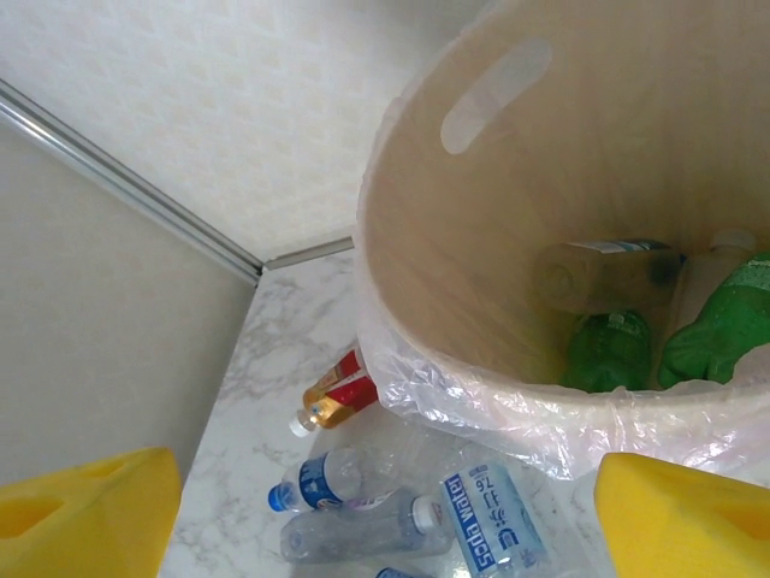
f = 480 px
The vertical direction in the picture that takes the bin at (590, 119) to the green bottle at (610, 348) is down.
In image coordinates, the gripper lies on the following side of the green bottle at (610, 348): left.
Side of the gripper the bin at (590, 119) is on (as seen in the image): right
